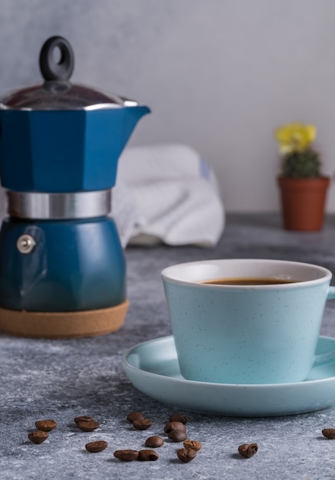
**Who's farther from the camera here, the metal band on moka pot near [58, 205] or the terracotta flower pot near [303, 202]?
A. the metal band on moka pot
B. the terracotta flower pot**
B.

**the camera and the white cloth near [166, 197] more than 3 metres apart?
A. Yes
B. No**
B.

